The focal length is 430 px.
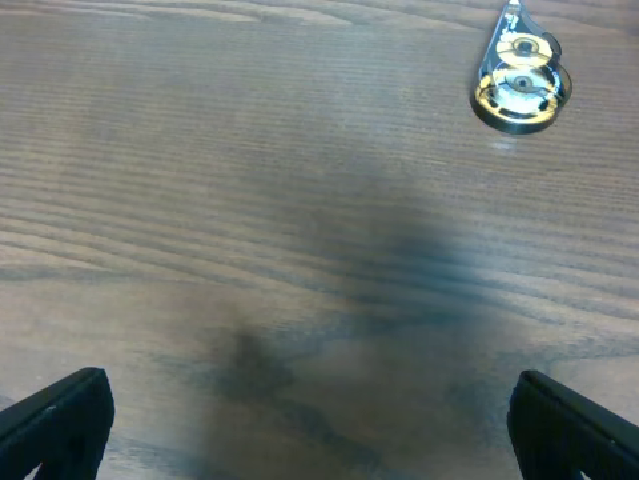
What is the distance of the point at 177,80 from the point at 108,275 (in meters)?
0.127

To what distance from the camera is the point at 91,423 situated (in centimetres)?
8.8

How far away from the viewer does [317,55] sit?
0.260m

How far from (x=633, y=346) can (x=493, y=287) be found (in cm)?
5.7

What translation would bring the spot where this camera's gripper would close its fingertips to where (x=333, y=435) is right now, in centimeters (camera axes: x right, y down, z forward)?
(0.9, 4.1, 7.0)

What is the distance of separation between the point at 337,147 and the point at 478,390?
133 millimetres

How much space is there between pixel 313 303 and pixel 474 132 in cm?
12.4

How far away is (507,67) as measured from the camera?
0.756ft

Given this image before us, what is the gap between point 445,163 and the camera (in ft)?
0.720

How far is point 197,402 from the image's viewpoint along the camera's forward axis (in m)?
0.173

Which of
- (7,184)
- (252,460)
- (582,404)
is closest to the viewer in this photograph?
(582,404)

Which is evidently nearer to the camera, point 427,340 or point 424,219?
point 427,340

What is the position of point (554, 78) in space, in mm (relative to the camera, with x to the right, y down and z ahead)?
(122, -84, 226)

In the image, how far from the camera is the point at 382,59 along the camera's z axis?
0.838 feet

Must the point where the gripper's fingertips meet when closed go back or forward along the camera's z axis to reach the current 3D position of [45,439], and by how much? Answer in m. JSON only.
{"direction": "back", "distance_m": 0.022}

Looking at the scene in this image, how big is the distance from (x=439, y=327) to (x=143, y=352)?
127 mm

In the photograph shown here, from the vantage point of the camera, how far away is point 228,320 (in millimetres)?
188

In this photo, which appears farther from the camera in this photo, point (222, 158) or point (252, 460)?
point (222, 158)

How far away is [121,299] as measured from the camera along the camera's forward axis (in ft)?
0.639

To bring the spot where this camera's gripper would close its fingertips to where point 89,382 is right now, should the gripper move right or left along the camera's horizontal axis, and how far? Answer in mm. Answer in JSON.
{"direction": "left", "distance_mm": 44}

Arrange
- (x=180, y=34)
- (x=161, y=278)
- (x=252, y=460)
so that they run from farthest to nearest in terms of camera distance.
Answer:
(x=180, y=34) → (x=161, y=278) → (x=252, y=460)

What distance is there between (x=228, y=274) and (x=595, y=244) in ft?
0.544

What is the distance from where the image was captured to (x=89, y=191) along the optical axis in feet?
0.732

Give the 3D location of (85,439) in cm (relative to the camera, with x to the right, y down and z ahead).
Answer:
(-4.8, 4.1, 8.6)

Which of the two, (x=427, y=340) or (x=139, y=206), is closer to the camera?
(x=427, y=340)

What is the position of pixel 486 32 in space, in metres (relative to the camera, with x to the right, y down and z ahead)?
(0.100, -0.124, 0.261)

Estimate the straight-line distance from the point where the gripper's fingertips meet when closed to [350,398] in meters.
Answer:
0.083
